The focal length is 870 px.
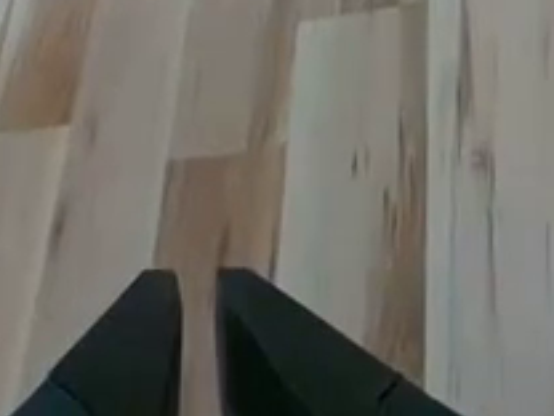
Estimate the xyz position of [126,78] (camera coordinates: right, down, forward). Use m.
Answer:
(-0.057, -0.049, 0.320)

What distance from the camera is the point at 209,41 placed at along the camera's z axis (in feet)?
1.030

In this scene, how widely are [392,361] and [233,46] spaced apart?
0.414 feet

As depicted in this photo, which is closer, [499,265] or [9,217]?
[499,265]

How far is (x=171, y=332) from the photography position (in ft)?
0.283

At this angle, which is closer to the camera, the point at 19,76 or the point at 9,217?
the point at 9,217

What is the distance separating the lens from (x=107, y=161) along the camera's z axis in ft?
1.009

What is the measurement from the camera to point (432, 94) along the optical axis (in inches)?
10.80

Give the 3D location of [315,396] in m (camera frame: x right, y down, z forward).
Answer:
(0.003, 0.015, 0.074)

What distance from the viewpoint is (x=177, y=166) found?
29.6 centimetres

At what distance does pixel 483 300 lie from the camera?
0.804 ft

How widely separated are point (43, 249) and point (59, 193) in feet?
0.072

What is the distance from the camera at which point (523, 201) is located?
0.827 feet

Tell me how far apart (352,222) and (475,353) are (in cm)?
5.1

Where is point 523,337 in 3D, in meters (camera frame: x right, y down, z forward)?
(0.062, 0.033, 0.238)

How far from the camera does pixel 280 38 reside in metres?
0.302

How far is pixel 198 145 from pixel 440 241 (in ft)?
0.291

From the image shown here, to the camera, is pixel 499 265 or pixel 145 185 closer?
pixel 499 265

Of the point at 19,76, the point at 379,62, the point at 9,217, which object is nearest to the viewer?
the point at 379,62

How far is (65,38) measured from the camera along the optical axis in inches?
13.39

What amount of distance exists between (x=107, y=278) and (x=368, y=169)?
0.093m

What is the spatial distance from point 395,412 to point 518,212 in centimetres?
18.8

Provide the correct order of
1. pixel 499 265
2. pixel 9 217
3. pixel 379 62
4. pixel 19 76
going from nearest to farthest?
1. pixel 499 265
2. pixel 379 62
3. pixel 9 217
4. pixel 19 76
